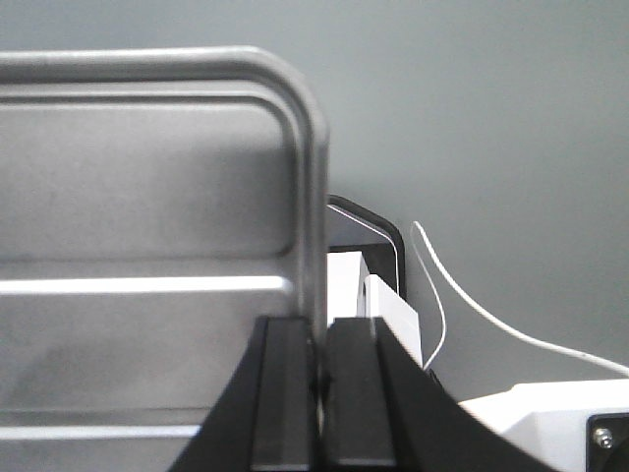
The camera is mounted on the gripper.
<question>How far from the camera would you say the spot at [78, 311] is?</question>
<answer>5.4 inches</answer>
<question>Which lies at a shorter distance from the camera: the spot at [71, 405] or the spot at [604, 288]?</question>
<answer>the spot at [71, 405]</answer>
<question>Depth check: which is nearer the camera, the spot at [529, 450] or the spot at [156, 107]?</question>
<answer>the spot at [156, 107]</answer>
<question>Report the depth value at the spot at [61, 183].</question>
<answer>4.9 inches</answer>
